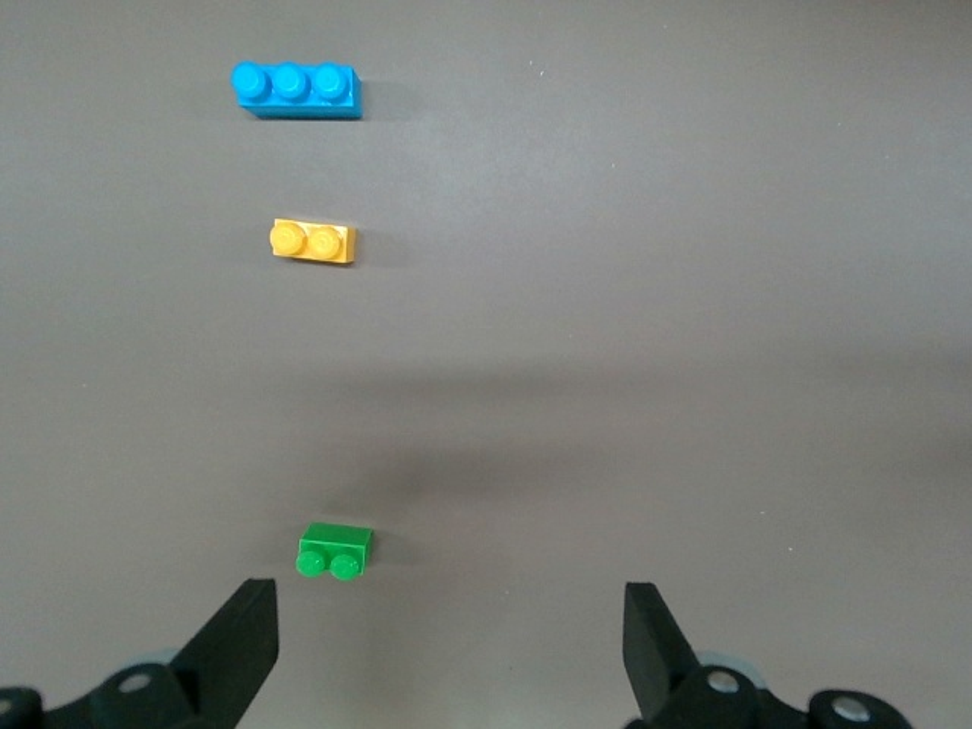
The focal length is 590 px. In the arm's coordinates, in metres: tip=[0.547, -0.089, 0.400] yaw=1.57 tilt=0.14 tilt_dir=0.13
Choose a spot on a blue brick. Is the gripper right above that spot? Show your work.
Blue brick: pixel (289, 90)
Going straight down, the gripper lands at: (471, 340)
Gap right in the image ~ -0.139 m
Gap up in the image ~ 0.212 m
Image right, in the arm's axes = (cos(yaw), sin(yaw)) = (cos(1.57), sin(1.57)) = (0.001, 1.000)
Image up, in the arm's axes = (-sin(yaw), cos(yaw)) = (-1.000, 0.001)
Move = gap right * image right + gap up * image up = -0.139 * (0.001, 1.000) + 0.212 * (-1.000, 0.001) = (-0.212, -0.139) m
Goal = tip + move = (0.547, -0.089) + (-0.212, -0.139) = (0.335, -0.228) m
Distance to move = sqrt((-0.212)**2 + (-0.139)**2) = 0.254 m
Lined up (within 0.02 m)? 0.254 >= 0.02, so no
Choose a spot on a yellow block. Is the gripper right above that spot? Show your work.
Yellow block: pixel (295, 239)
Going straight down, the gripper lands at: (471, 340)
Gap right in the image ~ -0.144 m
Gap up in the image ~ 0.097 m
Image right, in the arm's axes = (cos(yaw), sin(yaw)) = (cos(1.57), sin(1.57)) = (0.001, 1.000)
Image up, in the arm's axes = (-sin(yaw), cos(yaw)) = (-1.000, 0.001)
Move = gap right * image right + gap up * image up = -0.144 * (0.001, 1.000) + 0.097 * (-1.000, 0.001) = (-0.097, -0.144) m
Goal = tip + move = (0.547, -0.089) + (-0.097, -0.144) = (0.450, -0.233) m
Distance to move = sqrt((-0.097)**2 + (-0.144)**2) = 0.174 m
Lined up (within 0.02 m)? 0.174 >= 0.02, so no
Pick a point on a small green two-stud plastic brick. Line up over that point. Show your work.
Small green two-stud plastic brick: pixel (331, 547)
Going straight down, the gripper lands at: (471, 340)
Gap right in the image ~ -0.137 m
Gap up in the image ~ -0.188 m
Image right, in the arm's axes = (cos(yaw), sin(yaw)) = (cos(1.57), sin(1.57)) = (0.001, 1.000)
Image up, in the arm's axes = (-sin(yaw), cos(yaw)) = (-1.000, 0.001)
Move = gap right * image right + gap up * image up = -0.137 * (0.001, 1.000) + (-0.188) * (-1.000, 0.001) = (0.188, -0.137) m
Goal = tip + move = (0.547, -0.089) + (0.188, -0.137) = (0.735, -0.226) m
Distance to move = sqrt(0.188**2 + (-0.137)**2) = 0.233 m
Lined up to begin with (within 0.02 m)? 0.233 >= 0.02, so no
